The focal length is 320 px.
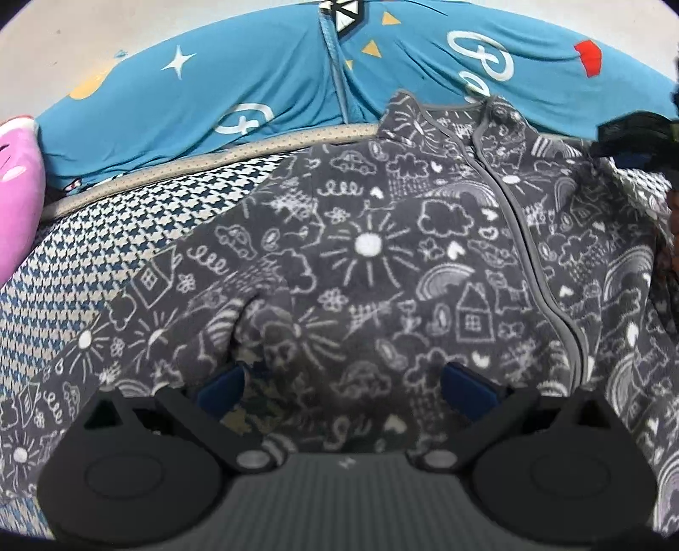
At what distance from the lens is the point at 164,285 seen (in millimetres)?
204

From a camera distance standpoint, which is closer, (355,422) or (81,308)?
(355,422)

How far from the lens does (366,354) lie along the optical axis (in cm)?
15.3

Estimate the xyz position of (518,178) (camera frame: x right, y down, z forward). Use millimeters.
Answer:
(148, -96, 228)

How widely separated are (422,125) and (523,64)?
176 millimetres

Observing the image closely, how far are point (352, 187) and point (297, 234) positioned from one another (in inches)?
2.33

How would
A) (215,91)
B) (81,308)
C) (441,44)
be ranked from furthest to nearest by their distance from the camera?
1. (215,91)
2. (441,44)
3. (81,308)

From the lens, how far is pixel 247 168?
0.988 feet

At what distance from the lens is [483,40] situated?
0.809ft

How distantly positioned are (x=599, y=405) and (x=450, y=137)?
0.28 metres

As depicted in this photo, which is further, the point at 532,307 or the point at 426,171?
the point at 426,171

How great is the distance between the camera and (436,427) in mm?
133

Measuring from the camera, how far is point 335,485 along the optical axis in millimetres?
52

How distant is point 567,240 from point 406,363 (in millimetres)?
159

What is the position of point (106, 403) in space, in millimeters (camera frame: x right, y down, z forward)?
(-72, 34, 71)

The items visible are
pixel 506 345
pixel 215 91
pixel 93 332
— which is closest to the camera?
pixel 506 345

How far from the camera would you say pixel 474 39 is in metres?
0.25

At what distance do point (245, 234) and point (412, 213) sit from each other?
0.372 feet

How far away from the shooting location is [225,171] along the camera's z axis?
30.7cm

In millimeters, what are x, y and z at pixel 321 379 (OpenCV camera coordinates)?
(-11, 40, 139)

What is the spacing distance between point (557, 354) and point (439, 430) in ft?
0.25

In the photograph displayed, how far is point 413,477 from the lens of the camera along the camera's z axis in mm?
54

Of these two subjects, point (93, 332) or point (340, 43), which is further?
point (340, 43)
